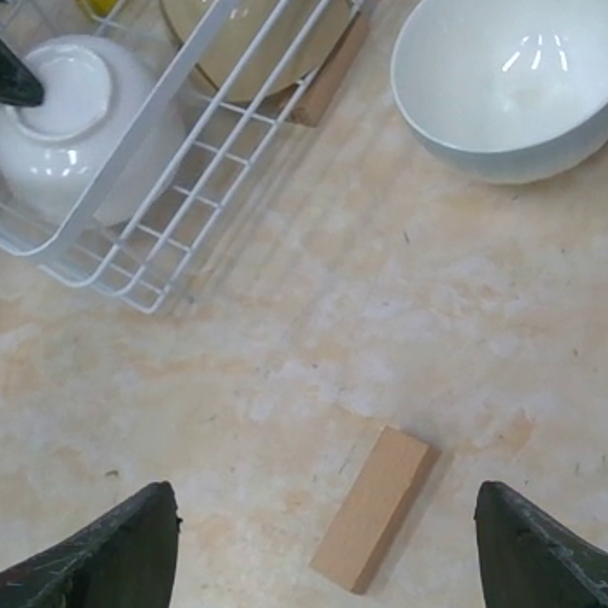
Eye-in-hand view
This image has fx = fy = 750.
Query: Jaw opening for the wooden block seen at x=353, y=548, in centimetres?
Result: ~2.7 centimetres
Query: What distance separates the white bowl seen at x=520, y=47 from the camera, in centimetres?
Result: ~37.8 centimetres
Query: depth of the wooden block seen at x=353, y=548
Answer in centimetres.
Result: ~33.7 centimetres
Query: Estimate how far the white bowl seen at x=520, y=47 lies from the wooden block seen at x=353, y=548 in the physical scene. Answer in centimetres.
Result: ~26.4 centimetres
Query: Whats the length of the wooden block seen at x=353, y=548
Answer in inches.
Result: ~2.9 inches
